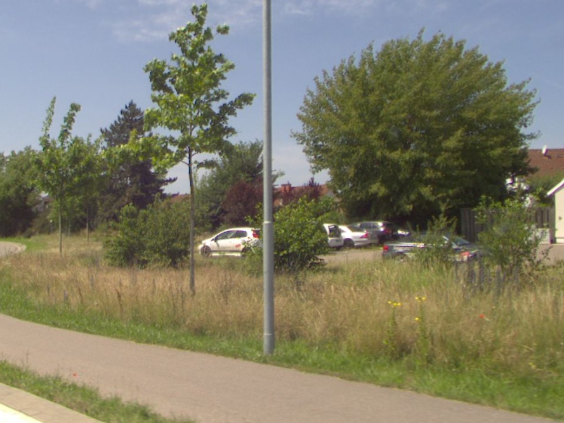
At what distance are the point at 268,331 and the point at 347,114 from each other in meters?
34.4

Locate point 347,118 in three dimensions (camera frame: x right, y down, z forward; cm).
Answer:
(428, -608, 4458)

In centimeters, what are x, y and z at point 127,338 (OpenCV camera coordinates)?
(-230, 184, 908)

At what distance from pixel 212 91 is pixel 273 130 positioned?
4655mm

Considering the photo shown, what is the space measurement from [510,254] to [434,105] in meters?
31.0

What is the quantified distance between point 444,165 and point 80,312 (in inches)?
1260

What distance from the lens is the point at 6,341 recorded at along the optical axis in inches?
337

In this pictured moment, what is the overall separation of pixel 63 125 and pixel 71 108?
928mm

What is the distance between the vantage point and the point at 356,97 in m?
40.7

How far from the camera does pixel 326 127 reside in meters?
42.1

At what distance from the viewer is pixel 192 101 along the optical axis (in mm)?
12359

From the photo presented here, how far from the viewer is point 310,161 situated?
148 ft

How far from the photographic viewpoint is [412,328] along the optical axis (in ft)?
25.7

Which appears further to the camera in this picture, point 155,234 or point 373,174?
point 373,174

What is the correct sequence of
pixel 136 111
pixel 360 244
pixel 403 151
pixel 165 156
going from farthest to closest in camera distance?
pixel 136 111 → pixel 403 151 → pixel 360 244 → pixel 165 156

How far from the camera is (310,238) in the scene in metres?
19.3

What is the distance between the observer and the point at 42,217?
71840mm

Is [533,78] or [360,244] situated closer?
[360,244]

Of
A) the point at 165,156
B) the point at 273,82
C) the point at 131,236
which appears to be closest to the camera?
the point at 273,82

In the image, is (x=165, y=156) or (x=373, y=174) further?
(x=373, y=174)

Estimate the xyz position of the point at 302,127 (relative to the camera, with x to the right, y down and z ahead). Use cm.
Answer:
(132, -574, 4532)

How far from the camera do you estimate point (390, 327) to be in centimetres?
803

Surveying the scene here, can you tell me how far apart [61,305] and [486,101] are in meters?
36.4
